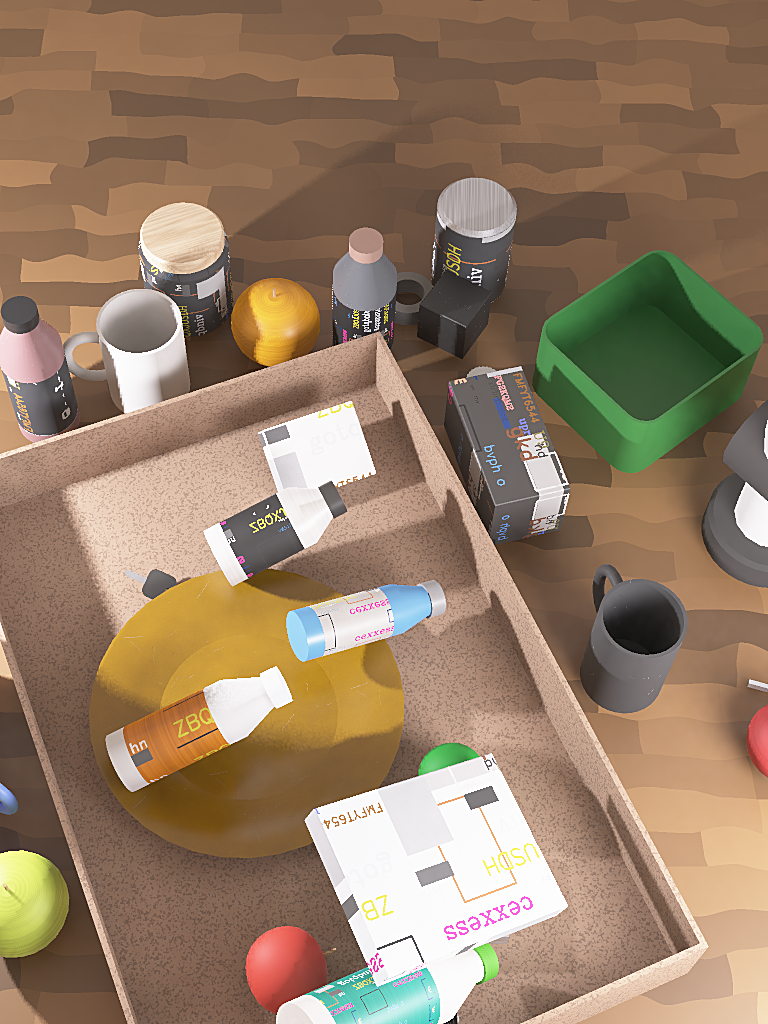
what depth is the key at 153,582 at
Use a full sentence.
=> The depth at the key at 153,582 is 1.29 m.
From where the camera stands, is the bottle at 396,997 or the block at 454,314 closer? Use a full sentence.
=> In this photo, of the bottle at 396,997 and the block at 454,314, the one closer to the camera is the bottle.
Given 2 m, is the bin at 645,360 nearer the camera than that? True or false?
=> True.
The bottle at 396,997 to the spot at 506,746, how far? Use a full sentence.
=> The distance of the bottle at 396,997 from the spot at 506,746 is about 0.26 m.
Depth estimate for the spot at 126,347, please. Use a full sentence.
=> The camera sees the spot at 126,347 at a depth of 1.41 m.
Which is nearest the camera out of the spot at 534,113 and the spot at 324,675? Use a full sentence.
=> Between the spot at 534,113 and the spot at 324,675, the one closer to the camera is the spot at 324,675.
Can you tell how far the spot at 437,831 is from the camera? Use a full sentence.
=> By my estimate, the spot at 437,831 is 1.10 m from the camera.
